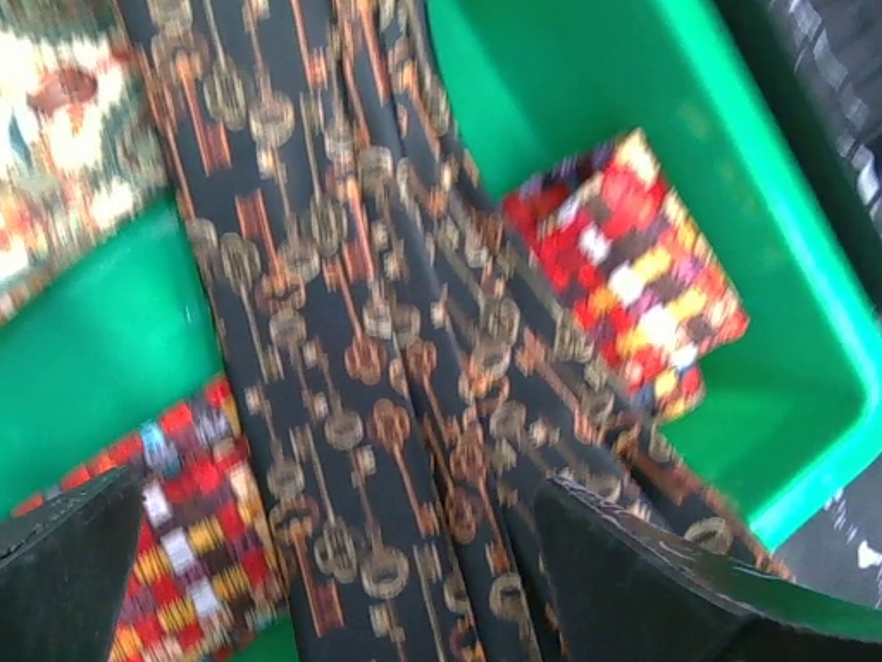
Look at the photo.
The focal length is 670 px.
For the green bin seen at [552, 69], what's the left/right correction for the gripper?
Right by 5.6cm
Looking at this photo, what's the depth of the green bin seen at [552, 69]?
18.1cm
